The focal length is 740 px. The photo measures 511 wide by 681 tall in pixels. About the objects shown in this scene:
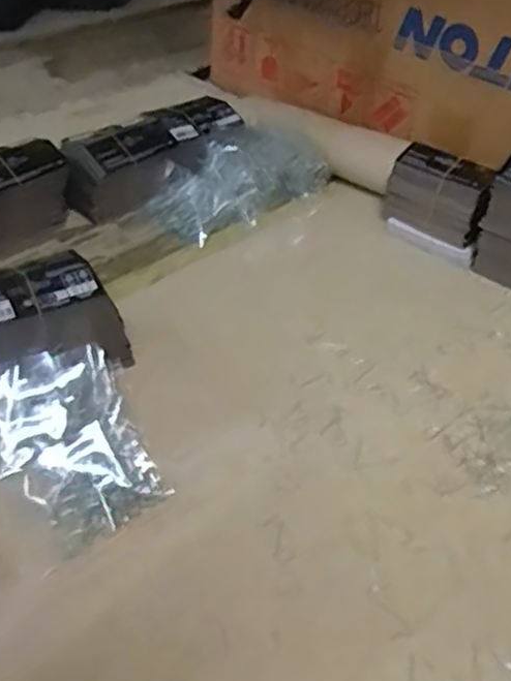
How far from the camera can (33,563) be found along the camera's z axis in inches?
18.58

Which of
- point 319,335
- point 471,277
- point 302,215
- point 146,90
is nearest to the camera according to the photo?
point 319,335

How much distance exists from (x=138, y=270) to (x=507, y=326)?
349 millimetres

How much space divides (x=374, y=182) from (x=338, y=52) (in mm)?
187

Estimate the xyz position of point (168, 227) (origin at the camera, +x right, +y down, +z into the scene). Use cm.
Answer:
(-8.8, -11.4, 74.6)

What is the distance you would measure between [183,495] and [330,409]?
13.6 centimetres

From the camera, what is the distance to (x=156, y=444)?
1.783 ft

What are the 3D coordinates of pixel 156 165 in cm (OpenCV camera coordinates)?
(-10.1, -17.9, 74.7)

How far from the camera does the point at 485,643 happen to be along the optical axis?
0.451 metres

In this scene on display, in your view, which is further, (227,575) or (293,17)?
(293,17)

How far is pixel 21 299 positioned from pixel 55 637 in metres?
0.235

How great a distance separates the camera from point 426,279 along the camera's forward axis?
0.734 meters

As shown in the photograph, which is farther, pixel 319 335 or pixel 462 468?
pixel 319 335

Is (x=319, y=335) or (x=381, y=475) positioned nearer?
(x=381, y=475)

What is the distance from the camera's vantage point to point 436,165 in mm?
743

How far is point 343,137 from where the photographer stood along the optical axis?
0.864 m

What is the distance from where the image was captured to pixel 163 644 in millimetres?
441

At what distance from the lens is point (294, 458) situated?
1.796ft

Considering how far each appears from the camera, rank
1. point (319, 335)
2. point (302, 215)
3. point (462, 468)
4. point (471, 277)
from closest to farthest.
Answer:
point (462, 468) < point (319, 335) < point (471, 277) < point (302, 215)

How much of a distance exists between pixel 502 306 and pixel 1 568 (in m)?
0.485

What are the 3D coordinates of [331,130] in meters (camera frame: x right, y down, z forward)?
(0.092, -0.254, 0.875)

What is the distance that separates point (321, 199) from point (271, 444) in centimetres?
37.0

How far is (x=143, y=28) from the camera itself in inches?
46.35
